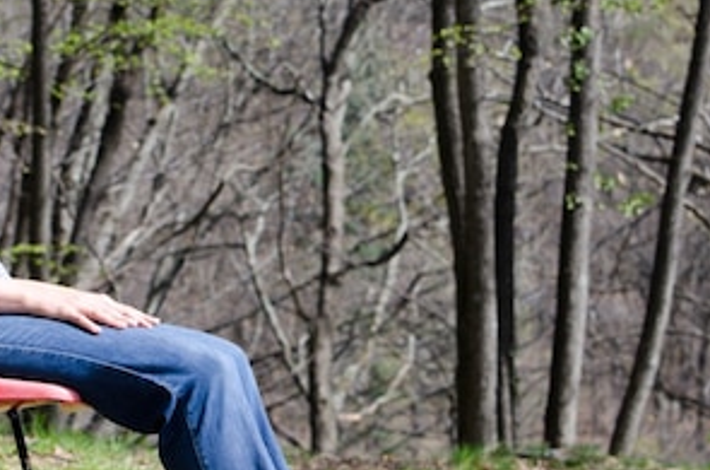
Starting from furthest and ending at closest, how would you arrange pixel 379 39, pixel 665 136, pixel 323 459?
pixel 379 39, pixel 665 136, pixel 323 459

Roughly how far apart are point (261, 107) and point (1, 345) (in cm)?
2193

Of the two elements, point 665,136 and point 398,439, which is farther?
point 398,439

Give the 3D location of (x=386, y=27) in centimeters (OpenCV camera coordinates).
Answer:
(45, -297, 2528)

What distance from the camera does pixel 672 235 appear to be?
13.8 metres

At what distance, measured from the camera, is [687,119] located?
539 inches

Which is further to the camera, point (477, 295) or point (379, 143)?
point (379, 143)

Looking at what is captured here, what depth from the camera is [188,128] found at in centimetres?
2461

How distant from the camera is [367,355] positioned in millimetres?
25600

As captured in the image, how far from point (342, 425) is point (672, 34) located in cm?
768

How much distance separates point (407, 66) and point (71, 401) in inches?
701

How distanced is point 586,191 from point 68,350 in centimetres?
1020

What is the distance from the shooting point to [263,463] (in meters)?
3.49

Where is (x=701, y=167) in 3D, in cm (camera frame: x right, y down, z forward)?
(430, -83, 2190)

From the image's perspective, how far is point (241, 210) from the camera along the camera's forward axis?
24.9 m

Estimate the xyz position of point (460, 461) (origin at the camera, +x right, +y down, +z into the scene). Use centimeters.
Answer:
(65, 140, 1086)

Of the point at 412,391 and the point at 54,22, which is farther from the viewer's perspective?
the point at 412,391

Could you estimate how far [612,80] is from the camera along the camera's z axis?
1999 centimetres

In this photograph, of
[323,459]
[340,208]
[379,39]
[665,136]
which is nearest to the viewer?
[323,459]

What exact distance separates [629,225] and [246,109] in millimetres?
5598

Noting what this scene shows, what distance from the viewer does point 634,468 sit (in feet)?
37.8

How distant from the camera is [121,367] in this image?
136 inches

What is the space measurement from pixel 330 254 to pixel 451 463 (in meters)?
9.90
